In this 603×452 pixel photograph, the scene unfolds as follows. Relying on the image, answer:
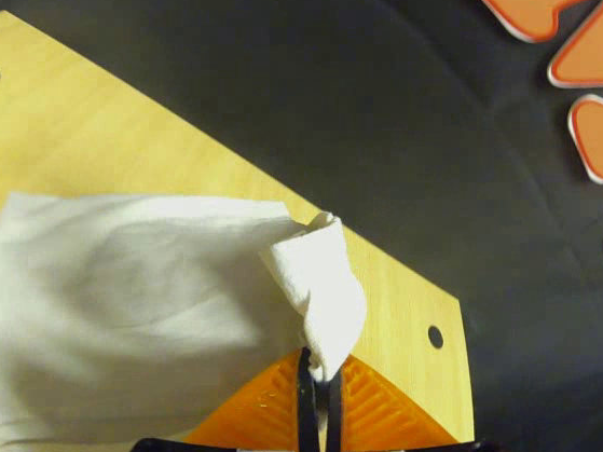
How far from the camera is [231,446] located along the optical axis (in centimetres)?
7.7

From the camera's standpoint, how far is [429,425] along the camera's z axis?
85 millimetres

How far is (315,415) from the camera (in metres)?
0.094

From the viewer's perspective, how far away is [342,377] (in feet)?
0.396

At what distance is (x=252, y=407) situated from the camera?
100 millimetres

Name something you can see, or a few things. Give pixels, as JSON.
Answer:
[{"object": "black booth wall", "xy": [332, 36]}]

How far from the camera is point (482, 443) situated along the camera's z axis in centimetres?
6.3

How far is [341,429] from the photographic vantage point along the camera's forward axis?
8.8 cm

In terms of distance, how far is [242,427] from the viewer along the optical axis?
8.8 cm
